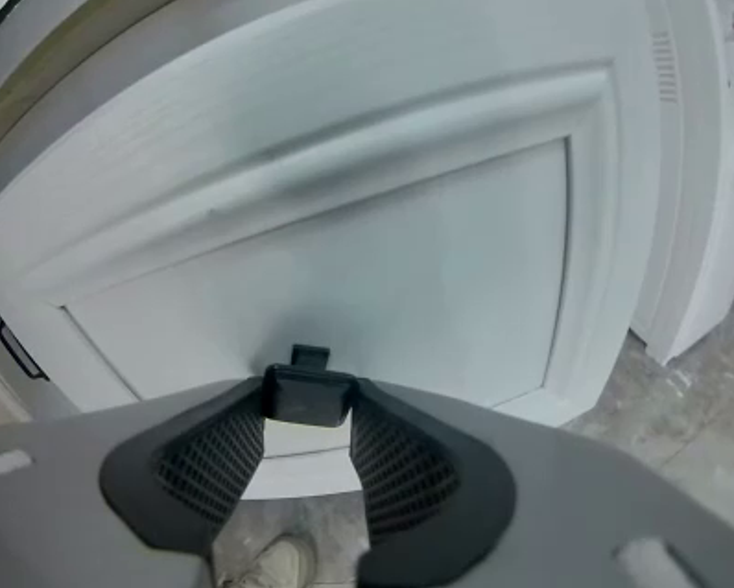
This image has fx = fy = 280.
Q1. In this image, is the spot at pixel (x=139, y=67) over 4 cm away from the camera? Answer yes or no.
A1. yes

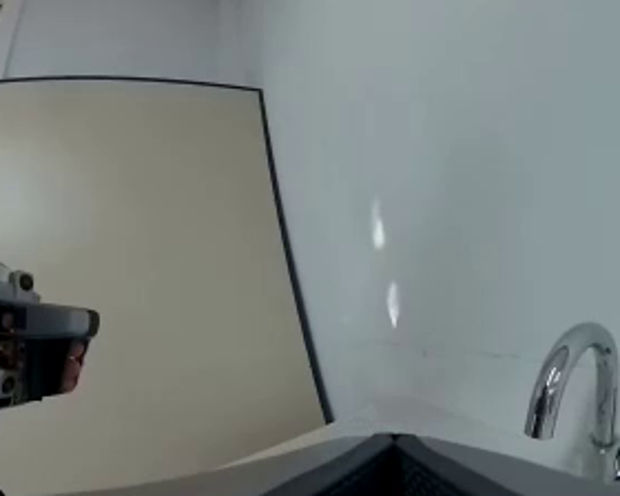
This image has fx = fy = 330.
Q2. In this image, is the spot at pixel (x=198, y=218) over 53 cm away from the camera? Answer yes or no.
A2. yes

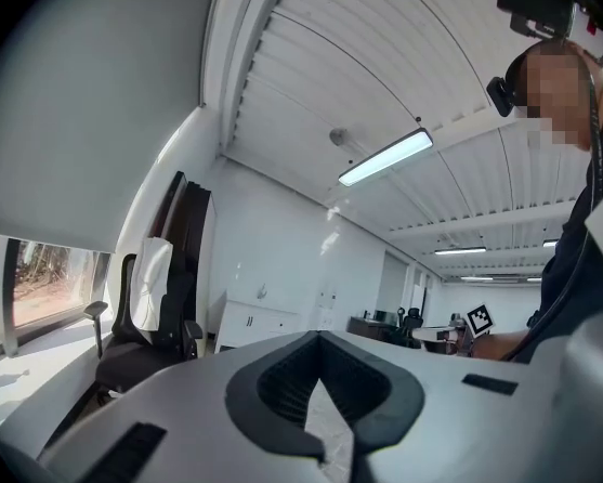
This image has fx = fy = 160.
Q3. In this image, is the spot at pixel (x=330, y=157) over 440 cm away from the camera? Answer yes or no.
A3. no

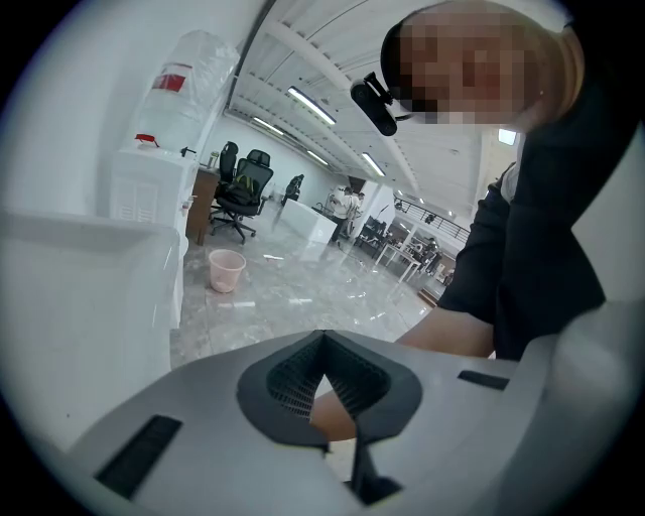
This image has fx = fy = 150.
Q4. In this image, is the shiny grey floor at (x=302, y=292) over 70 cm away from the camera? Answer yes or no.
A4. yes

